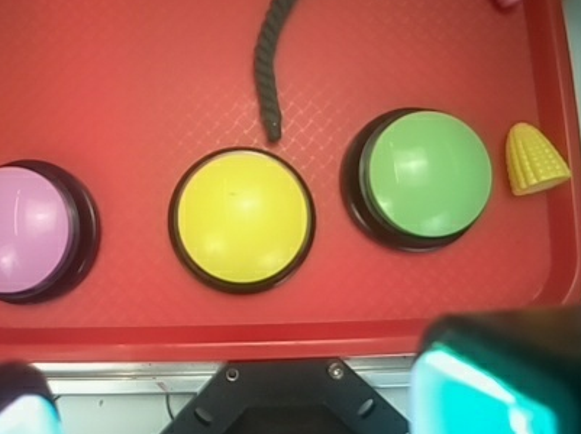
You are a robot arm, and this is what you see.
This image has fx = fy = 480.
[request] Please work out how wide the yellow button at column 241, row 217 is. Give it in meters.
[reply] 0.077
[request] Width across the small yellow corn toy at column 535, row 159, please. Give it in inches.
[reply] 1.1
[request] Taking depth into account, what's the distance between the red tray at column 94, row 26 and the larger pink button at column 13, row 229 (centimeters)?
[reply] 14.0
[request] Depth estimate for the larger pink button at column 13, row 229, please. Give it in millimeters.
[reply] 247
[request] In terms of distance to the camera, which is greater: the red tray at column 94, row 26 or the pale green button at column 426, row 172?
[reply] red tray
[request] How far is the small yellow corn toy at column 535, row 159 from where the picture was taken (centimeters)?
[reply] 27.3
